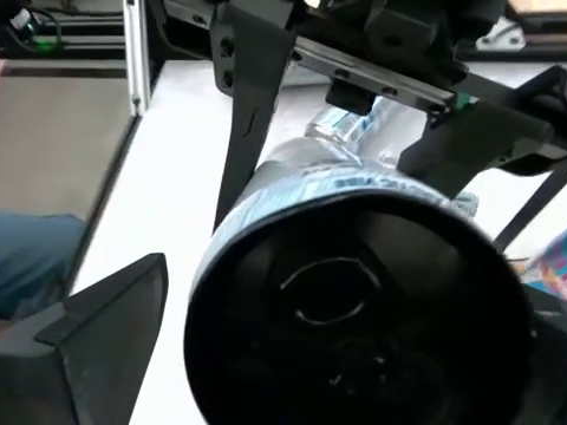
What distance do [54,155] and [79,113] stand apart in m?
0.226

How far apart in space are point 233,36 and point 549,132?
0.398 ft

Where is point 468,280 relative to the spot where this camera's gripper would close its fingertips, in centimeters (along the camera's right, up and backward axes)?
(3.5, 0.4, 2.7)

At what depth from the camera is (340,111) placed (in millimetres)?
382

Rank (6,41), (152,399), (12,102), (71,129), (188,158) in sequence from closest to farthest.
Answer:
1. (152,399)
2. (188,158)
3. (6,41)
4. (71,129)
5. (12,102)

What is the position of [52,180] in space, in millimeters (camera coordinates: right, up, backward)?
(-869, 122, -1386)

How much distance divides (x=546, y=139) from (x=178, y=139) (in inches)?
15.04

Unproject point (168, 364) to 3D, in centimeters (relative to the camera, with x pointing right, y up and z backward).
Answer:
(-9.9, -13.0, -32.3)

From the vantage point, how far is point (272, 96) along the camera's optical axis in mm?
150

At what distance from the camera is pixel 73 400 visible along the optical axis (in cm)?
6.0

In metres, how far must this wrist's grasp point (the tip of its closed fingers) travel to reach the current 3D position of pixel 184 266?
0.279

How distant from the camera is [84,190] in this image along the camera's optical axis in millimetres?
1347

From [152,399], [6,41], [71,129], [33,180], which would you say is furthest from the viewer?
[71,129]

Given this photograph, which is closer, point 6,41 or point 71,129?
point 6,41

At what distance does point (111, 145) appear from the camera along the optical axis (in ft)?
4.772

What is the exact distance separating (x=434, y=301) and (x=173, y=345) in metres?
0.297

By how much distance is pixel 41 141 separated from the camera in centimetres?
150.1

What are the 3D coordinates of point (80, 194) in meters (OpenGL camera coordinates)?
(-0.731, 0.066, -1.338)

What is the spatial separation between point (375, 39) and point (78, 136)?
1624 mm

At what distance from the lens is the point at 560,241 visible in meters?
0.238

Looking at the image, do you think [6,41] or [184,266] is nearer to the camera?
[184,266]

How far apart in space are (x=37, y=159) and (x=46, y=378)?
1.697 m

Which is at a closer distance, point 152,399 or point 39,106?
point 152,399

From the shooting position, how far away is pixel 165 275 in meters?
0.105

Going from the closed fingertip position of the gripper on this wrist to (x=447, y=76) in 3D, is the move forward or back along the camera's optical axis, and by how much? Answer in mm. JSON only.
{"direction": "forward", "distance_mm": 45}

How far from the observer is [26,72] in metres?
1.751

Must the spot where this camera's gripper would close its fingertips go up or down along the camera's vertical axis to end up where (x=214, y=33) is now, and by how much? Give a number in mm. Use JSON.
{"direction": "up", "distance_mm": 90}
